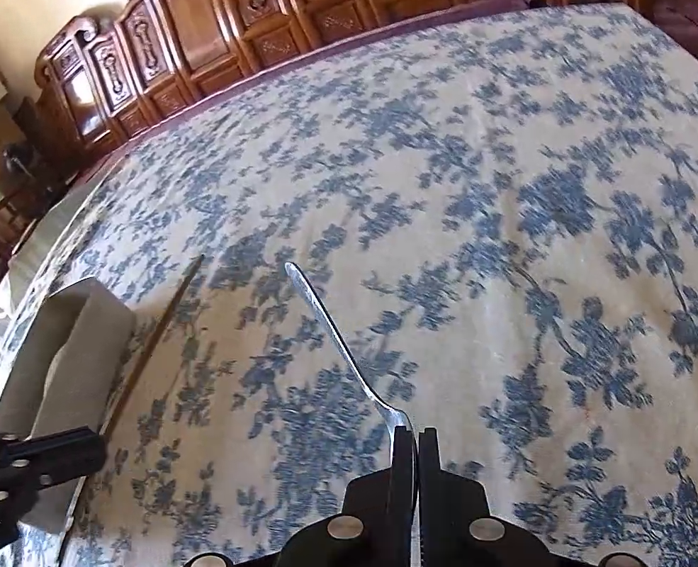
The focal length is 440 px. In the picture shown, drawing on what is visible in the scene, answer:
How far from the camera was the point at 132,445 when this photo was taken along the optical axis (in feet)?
0.846

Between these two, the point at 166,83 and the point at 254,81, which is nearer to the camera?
the point at 254,81

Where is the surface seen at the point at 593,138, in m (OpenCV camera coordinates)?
(0.170, -0.110, 0.266)

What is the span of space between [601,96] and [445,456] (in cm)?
31.6

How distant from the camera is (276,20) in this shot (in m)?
1.188

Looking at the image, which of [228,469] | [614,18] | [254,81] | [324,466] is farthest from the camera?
[254,81]

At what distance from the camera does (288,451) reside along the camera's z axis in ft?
0.672

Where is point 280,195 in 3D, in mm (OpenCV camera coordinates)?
(-61, -77, 375)

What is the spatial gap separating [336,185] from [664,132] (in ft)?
0.848

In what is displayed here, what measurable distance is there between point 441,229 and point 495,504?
167mm

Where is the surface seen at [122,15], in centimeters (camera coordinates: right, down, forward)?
(-90.1, -103.8, 127.4)

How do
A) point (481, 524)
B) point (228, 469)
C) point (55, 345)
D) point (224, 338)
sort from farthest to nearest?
point (55, 345)
point (224, 338)
point (228, 469)
point (481, 524)

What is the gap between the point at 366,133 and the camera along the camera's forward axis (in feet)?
1.290

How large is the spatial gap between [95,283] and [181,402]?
0.508ft

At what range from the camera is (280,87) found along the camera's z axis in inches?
24.67

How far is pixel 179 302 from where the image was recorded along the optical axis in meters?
0.338

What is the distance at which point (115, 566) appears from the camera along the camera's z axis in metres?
0.200

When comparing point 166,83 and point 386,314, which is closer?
point 386,314

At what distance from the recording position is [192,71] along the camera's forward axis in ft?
4.469

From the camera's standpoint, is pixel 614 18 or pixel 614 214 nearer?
pixel 614 214

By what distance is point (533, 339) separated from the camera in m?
0.188

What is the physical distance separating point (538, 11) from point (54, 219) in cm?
106.9

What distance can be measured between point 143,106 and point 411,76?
144.4 centimetres
